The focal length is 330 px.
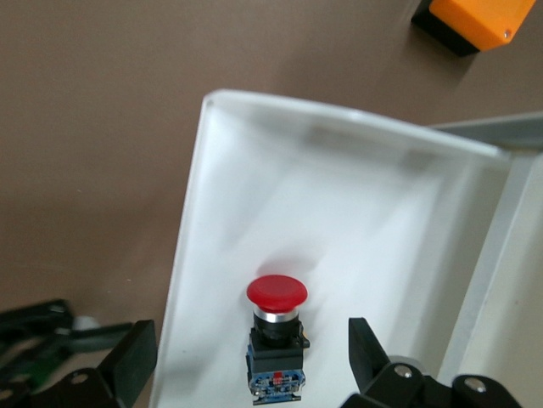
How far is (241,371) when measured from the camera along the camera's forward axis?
23.4 centimetres

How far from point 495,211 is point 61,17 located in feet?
1.272

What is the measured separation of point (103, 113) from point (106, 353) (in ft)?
0.872

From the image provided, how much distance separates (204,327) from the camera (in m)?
0.220

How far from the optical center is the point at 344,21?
1.122ft

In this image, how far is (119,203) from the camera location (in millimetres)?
347

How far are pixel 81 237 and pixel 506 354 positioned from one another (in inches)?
15.31

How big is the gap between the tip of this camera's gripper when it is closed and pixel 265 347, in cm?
5.0

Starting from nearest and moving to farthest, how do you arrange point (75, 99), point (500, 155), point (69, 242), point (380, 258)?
point (500, 155), point (380, 258), point (75, 99), point (69, 242)

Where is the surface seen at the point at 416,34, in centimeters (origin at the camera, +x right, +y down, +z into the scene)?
(15.5, -18.5, 35.4)

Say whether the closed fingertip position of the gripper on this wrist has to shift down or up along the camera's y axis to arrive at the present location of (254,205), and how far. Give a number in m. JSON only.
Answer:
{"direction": "up", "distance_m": 0.060}

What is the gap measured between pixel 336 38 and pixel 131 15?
0.676ft

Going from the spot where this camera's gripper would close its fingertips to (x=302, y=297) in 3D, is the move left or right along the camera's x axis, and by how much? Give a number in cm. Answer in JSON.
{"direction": "right", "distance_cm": 2.8}

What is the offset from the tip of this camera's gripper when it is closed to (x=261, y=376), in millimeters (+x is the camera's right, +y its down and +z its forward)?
(3, 48, 41)

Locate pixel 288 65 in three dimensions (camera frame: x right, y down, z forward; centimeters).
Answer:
(1.5, -14.6, 34.4)

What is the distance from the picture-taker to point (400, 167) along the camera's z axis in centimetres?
22.3

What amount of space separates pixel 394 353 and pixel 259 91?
0.273 meters

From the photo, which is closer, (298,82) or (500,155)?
(500,155)

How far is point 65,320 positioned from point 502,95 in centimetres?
51.4

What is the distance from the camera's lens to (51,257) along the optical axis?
1.140 ft

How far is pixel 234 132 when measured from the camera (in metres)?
0.196

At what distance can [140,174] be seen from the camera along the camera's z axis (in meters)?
0.344

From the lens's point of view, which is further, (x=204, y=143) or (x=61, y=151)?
(x=61, y=151)

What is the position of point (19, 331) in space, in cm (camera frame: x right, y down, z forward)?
(-20.8, 10.4, 26.7)

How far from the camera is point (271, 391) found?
209 mm

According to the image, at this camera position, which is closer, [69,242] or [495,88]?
[69,242]

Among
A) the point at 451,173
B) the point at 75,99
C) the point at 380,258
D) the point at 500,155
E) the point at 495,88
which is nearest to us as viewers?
the point at 500,155
